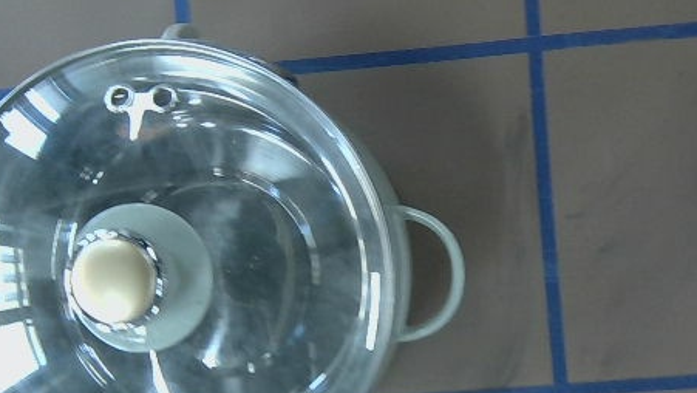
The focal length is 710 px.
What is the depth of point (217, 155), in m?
0.406
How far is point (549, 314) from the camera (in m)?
0.502
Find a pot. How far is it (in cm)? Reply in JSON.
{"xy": [172, 251], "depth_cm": 34.8}
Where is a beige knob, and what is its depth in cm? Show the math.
Pixel: (113, 276)
Edge pixels: (114, 239), (114, 324)
Apparent size = 324 - 239 = 85 px
Actual size ≈ 4.1 cm
Depth = focal length · actual size / apparent size = 710 · 4.1 / 85 = 34.2 cm
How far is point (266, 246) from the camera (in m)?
0.403
